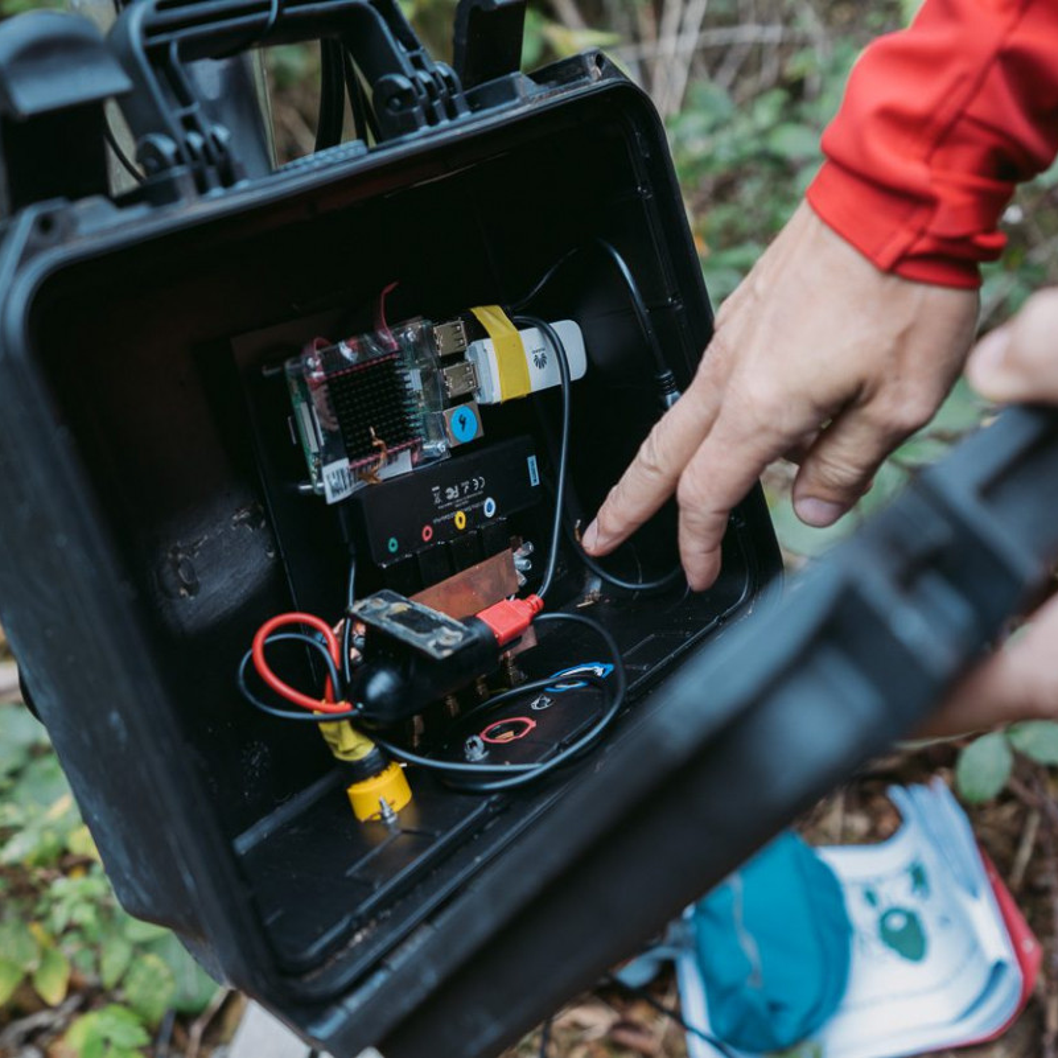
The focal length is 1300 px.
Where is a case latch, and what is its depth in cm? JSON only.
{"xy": [48, 106], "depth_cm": 48.5}
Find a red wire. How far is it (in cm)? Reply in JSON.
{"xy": [284, 686], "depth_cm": 61.4}
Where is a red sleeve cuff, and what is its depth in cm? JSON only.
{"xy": [885, 229], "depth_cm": 53.7}
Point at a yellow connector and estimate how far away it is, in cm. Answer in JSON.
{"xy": [373, 787], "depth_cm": 62.5}
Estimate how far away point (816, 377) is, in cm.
55.7
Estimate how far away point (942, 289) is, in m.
0.544
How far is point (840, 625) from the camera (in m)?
0.395
